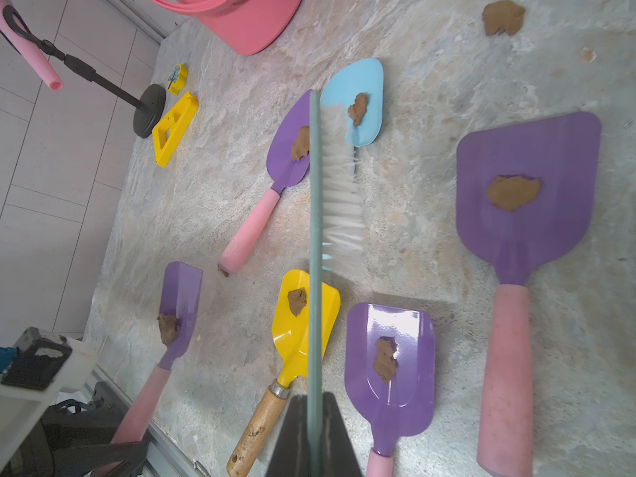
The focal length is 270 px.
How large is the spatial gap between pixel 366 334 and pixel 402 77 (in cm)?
23.1

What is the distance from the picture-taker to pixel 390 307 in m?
0.210

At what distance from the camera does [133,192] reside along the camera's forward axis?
59.6 centimetres

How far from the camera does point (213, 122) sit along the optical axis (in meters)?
0.458

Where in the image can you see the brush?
[339,185]

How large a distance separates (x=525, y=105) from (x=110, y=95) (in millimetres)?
808

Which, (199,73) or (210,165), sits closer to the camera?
(210,165)

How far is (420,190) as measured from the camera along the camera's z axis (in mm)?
236

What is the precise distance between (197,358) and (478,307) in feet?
1.092

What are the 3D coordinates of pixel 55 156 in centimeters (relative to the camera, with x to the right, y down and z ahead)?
(-56.2, -16.4, 56.5)

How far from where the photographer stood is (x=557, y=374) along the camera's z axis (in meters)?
0.163

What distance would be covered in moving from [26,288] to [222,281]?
513 millimetres

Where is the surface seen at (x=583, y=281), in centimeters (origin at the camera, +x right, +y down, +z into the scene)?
(16.3, 2.5, 16.7)

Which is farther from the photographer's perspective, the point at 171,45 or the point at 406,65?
the point at 171,45

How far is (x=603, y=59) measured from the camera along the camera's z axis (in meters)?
0.191

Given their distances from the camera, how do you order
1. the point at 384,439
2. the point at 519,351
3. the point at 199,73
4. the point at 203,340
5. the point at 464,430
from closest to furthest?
1. the point at 519,351
2. the point at 464,430
3. the point at 384,439
4. the point at 203,340
5. the point at 199,73

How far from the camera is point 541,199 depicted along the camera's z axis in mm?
178

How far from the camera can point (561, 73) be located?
202mm
